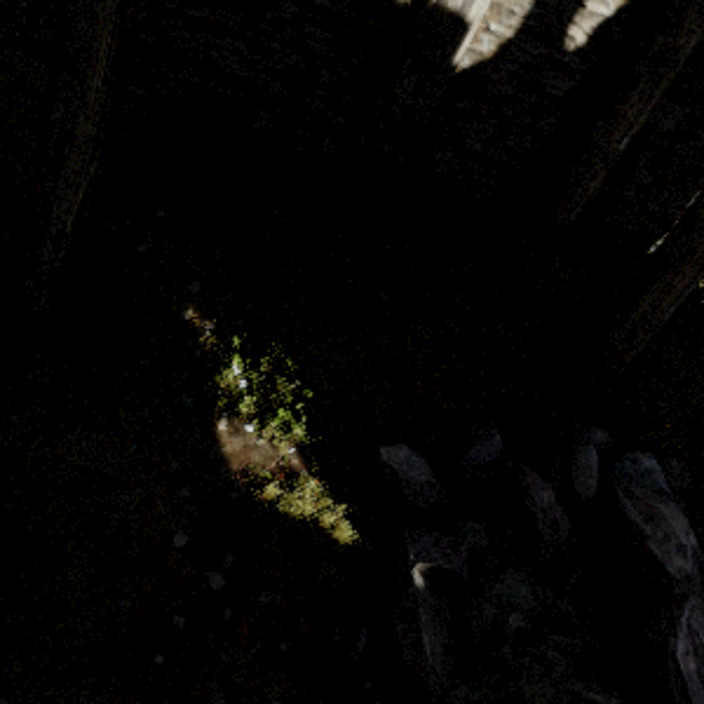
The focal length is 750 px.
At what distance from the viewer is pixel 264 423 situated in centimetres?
525

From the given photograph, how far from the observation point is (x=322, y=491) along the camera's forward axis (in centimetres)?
521

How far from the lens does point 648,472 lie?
621cm

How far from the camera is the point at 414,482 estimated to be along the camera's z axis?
5.22 metres

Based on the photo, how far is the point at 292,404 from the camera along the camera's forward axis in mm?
5426

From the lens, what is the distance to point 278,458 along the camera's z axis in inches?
206
